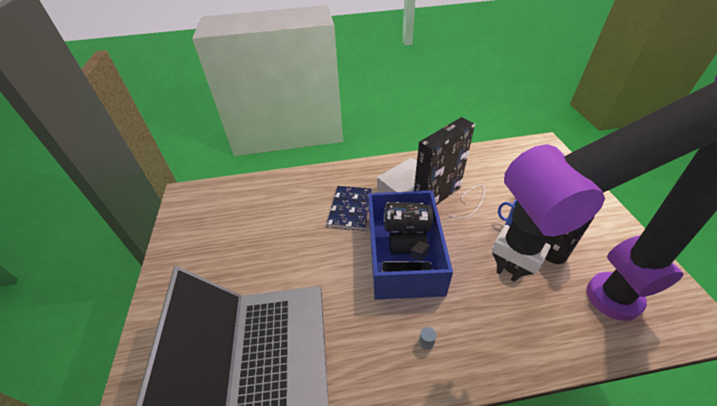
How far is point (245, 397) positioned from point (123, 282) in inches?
59.45

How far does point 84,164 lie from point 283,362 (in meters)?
1.089

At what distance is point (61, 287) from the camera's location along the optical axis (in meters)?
1.939

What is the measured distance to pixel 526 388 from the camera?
0.825m

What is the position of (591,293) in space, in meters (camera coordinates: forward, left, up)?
(0.961, -0.623, -0.241)

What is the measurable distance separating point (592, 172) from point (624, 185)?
228.2 centimetres

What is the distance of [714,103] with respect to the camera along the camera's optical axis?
0.494 m

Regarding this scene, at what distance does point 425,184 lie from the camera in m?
1.122

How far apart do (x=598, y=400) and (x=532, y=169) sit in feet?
4.742

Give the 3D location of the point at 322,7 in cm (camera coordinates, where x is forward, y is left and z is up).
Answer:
(237.0, 23.7, 129.0)

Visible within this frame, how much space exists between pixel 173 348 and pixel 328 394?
0.356m

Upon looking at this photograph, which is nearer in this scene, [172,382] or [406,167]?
[172,382]

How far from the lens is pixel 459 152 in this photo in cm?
113.7

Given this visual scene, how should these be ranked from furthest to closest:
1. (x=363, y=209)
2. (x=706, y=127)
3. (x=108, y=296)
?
(x=108, y=296) → (x=363, y=209) → (x=706, y=127)

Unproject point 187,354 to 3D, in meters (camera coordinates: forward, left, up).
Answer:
(0.787, 0.375, -0.332)

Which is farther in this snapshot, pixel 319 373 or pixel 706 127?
pixel 319 373

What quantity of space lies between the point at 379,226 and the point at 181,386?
68.5 cm

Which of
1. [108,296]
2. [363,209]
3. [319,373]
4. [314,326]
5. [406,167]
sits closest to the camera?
[319,373]

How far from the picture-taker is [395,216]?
101.0 cm

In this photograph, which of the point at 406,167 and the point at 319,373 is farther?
the point at 406,167

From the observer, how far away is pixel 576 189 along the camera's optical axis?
1.644ft

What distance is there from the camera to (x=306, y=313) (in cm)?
96.1

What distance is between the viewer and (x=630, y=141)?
0.517 m
